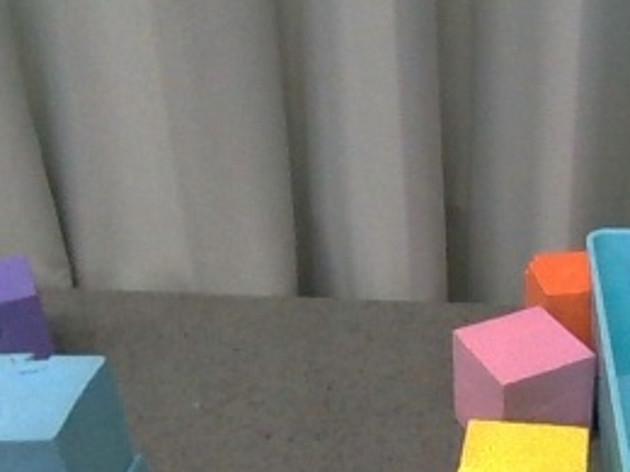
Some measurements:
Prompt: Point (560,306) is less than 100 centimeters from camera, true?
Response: yes

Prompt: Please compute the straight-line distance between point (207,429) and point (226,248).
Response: Roughly 17.1 centimeters.

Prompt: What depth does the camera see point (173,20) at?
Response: Its depth is about 64.2 centimeters.

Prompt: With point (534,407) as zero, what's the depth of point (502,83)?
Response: Something like 16.6 centimeters.

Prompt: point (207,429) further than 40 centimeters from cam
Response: yes

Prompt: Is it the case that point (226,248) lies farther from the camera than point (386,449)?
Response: yes

